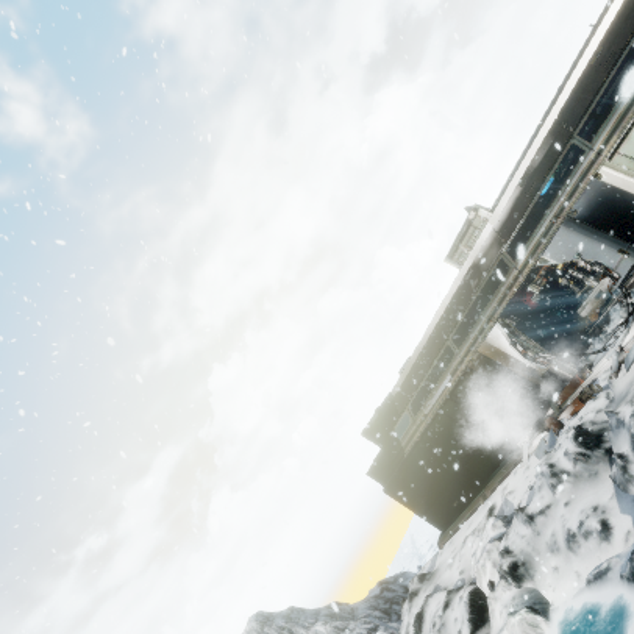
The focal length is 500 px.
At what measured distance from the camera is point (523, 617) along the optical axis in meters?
11.0

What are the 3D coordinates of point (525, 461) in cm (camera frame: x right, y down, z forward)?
(629, 442, 1567)

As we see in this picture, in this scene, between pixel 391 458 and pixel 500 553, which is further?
pixel 391 458

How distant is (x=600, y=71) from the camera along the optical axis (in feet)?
45.7

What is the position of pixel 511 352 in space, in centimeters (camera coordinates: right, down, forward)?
(572, 107, 1532)

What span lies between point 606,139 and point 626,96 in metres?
0.99

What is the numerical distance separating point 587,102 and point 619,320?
5.98 m

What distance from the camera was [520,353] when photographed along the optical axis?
50.5ft

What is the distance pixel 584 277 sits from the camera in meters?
20.4

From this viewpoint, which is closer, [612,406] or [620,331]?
[612,406]

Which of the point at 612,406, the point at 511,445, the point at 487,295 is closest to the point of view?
the point at 612,406

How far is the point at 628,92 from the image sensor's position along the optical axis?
40.7 ft

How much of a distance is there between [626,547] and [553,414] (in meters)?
5.76

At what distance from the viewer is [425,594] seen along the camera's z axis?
1733 cm

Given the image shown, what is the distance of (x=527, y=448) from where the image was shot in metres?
15.7

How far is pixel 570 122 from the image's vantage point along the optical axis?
48.1ft

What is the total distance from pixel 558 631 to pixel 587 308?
13172 millimetres

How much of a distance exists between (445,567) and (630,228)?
12066mm

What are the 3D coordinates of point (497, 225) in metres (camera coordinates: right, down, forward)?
(5.91, -3.00, 17.13)

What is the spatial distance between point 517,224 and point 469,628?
11521 mm

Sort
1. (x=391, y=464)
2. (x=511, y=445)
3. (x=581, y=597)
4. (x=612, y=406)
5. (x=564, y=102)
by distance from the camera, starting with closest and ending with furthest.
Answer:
(x=581, y=597)
(x=612, y=406)
(x=564, y=102)
(x=511, y=445)
(x=391, y=464)

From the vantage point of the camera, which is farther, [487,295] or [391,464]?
[487,295]

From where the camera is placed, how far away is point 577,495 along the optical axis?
38.4ft
